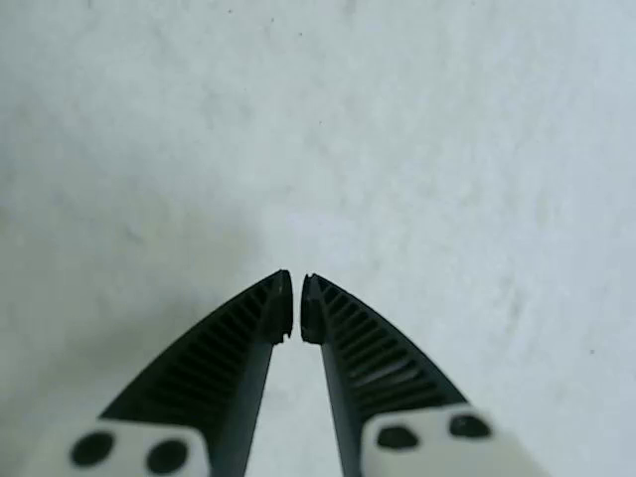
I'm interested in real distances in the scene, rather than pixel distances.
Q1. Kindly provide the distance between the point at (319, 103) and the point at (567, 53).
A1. About 5.6 in.

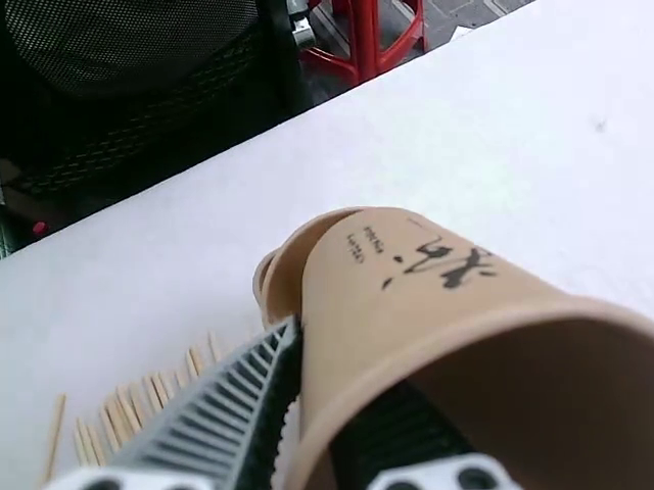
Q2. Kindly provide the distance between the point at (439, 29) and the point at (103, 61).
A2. About 45.6 in.

